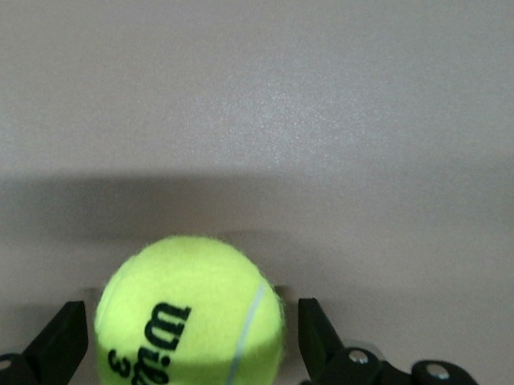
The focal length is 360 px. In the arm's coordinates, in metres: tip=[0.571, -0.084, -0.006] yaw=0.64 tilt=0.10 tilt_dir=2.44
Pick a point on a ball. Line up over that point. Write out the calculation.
Ball: pixel (189, 320)
Going straight down, the gripper lands at: (193, 310)
Gap right in the image ≈ 0.003 m
Gap up in the image ≈ 0.019 m, ignoring height (the point only appears below the landing spot because of the viewpoint)
Image right, in the arm's axes = (cos(yaw), sin(yaw)) = (cos(0.64), sin(0.64)) = (0.802, 0.597)
Image up, in the arm's axes = (-sin(yaw), cos(yaw)) = (-0.597, 0.802)
Move = gap right · image right + gap up · image up = 0.003 · (0.802, 0.597) + 0.019 · (-0.597, 0.802) = (-0.009, 0.017) m
Goal = tip + move = (0.571, -0.084) + (-0.009, 0.017) = (0.562, -0.067) m
Length of the move = √((-0.009)² + 0.017²) = 0.019 m
Lined up before the move (within 0.02 m)? 0.019 < 0.02, so yes
